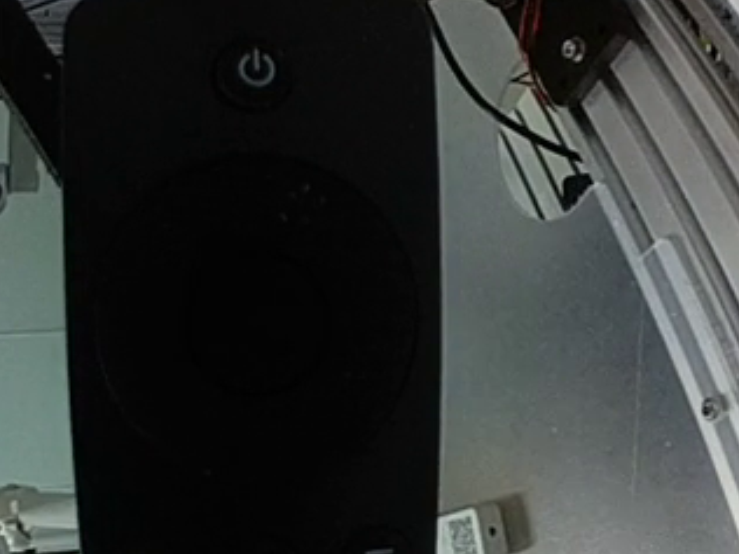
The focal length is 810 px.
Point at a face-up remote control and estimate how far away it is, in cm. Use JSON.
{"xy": [253, 122], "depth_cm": 7.6}
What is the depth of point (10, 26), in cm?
11.5
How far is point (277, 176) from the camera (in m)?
0.077
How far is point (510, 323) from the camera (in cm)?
48.5
